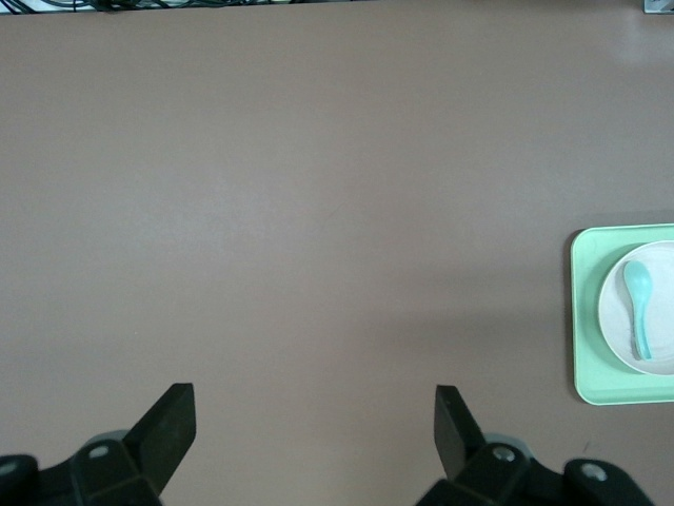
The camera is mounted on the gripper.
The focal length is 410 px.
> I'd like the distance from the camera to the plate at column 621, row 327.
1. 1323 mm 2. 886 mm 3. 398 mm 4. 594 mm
4
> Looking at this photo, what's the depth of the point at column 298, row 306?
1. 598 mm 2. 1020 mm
1
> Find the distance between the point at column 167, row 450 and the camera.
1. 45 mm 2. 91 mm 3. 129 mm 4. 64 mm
3
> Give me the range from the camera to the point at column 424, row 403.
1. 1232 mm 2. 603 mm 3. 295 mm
2
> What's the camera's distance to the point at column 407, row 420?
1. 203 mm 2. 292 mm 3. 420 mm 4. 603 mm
4
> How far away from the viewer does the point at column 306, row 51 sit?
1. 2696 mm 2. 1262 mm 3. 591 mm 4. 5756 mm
3
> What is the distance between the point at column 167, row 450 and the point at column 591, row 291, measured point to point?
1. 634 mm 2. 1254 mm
1
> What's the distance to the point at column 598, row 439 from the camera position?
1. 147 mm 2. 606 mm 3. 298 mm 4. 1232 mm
2
